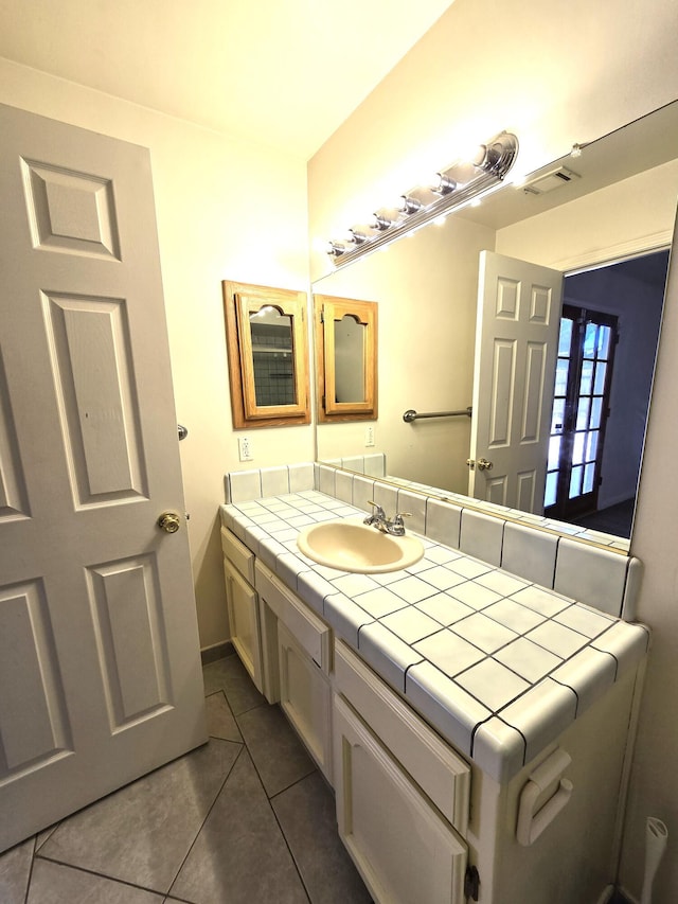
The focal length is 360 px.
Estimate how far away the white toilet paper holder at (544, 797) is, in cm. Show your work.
Edge pixels: (571, 761), (515, 830)
Actual span: about 15.0 cm
Span in pixels = sqrt((571 - 515)^2 + (830 - 761)^2) = 89 px
Depth = focal length * actual span / span in pixels = 360 * 15.0 / 89 = 60.7 cm
